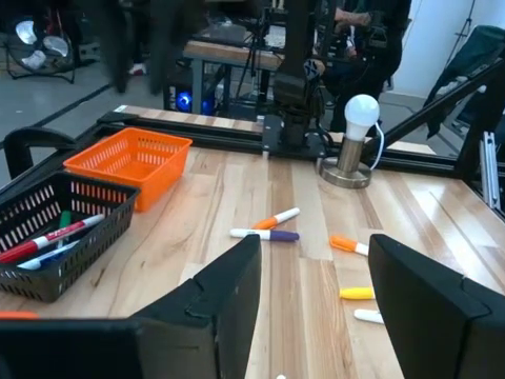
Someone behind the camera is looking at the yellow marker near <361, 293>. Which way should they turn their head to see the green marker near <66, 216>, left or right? left
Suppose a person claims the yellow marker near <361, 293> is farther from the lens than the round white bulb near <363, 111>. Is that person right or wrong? wrong
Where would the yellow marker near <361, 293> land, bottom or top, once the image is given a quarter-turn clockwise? bottom
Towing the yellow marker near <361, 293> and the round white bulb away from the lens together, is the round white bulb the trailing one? no
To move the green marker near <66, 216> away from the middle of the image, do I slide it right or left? left
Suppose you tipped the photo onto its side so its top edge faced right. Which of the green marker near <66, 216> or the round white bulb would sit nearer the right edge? the round white bulb
